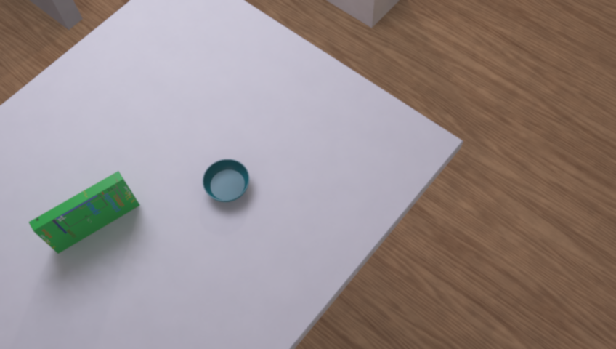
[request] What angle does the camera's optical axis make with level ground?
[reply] ~62°.
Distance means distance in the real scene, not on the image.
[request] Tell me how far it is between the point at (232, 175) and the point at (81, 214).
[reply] ~27.8 centimeters.
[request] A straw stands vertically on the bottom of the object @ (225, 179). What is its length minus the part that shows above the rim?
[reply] ~2.2 centimeters.
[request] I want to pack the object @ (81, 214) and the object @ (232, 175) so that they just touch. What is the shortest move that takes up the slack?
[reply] ~12.2 centimeters.
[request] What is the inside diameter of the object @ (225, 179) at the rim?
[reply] ~8.4 centimeters.
